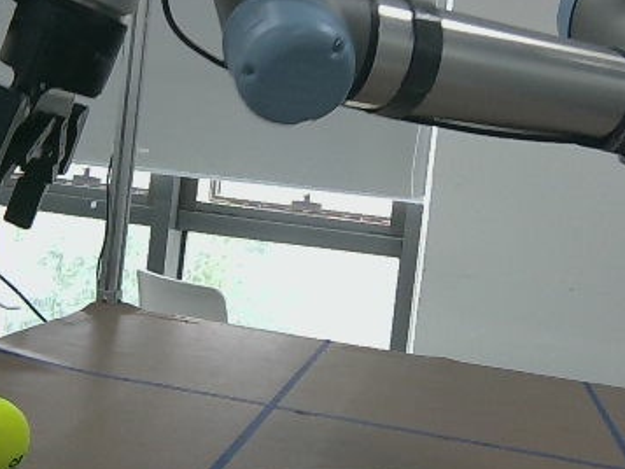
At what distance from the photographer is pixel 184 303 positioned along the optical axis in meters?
2.13

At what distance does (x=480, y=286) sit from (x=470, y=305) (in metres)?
0.07

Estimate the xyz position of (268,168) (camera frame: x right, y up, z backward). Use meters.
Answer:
(-0.140, 0.210, -2.582)

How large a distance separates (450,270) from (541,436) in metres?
1.50

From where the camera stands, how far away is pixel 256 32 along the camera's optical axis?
48.5 cm

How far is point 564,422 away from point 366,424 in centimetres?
27.5

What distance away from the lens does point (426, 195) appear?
2.48 metres

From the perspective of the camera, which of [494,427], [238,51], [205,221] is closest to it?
[238,51]

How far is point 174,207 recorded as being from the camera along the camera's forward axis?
2.82 m

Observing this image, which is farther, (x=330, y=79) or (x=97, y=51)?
(x=97, y=51)

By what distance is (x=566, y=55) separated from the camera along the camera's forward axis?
1.924 ft

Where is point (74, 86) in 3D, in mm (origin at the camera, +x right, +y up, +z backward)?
(-161, 100, -540)

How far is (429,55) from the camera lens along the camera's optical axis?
54.8cm

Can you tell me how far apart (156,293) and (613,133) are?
1.67 m

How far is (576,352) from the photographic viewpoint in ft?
7.84

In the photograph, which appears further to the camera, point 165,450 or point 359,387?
point 359,387

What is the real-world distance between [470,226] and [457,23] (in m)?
1.91

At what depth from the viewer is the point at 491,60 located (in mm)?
564

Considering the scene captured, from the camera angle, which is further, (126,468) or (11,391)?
(11,391)

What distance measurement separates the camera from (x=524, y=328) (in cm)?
241.1

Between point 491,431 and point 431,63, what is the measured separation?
53.8 cm

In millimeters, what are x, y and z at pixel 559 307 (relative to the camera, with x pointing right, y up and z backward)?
(714, -209, -2393)

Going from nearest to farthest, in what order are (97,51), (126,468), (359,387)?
(97,51)
(126,468)
(359,387)
